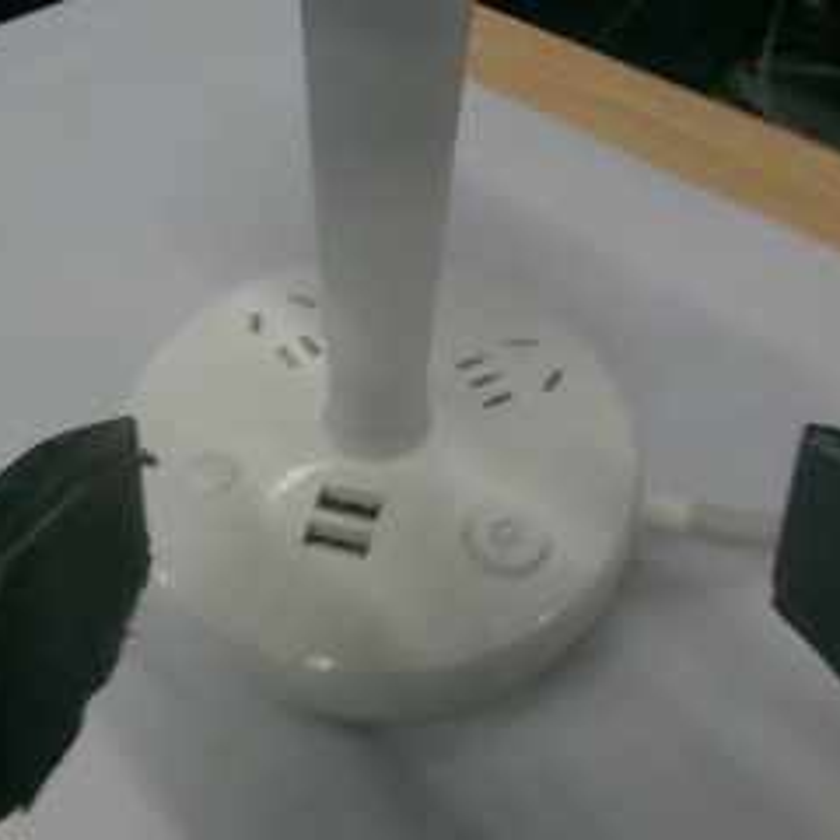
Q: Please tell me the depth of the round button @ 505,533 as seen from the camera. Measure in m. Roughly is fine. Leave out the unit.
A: 0.15
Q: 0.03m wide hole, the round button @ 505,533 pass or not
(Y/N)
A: Y
